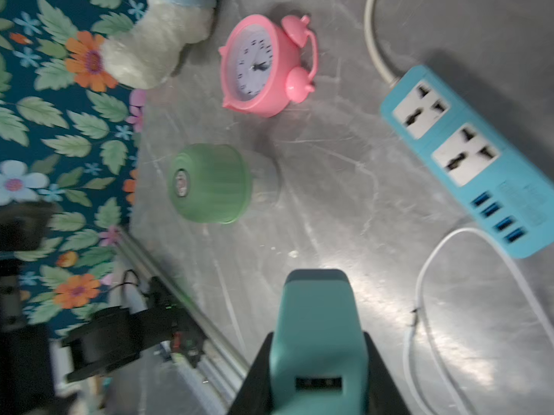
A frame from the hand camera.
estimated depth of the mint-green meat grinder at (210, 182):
27.6 cm
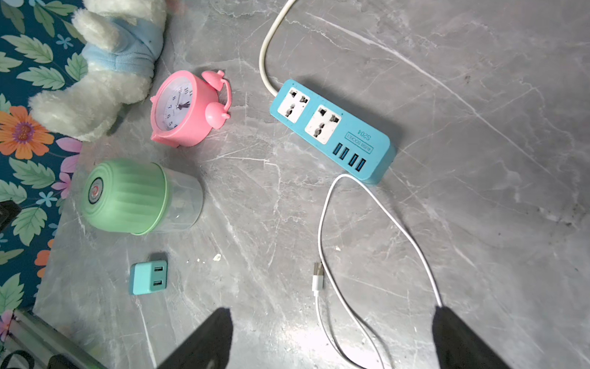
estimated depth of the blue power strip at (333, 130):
26.1 cm
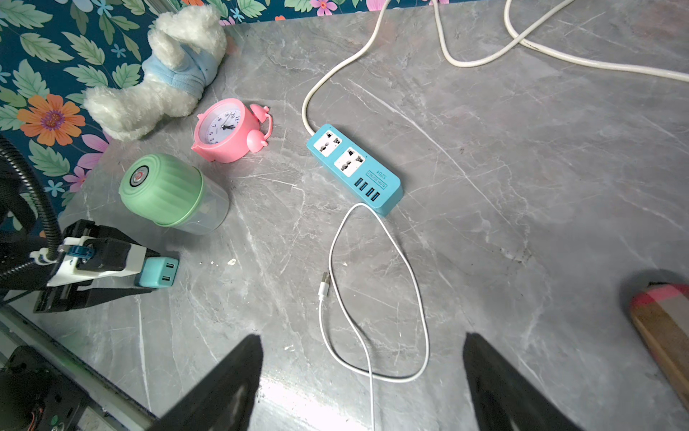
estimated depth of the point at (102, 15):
56.4 cm
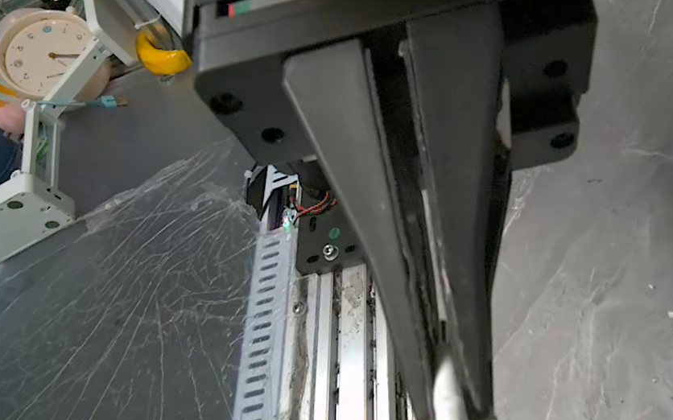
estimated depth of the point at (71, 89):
79.1 cm
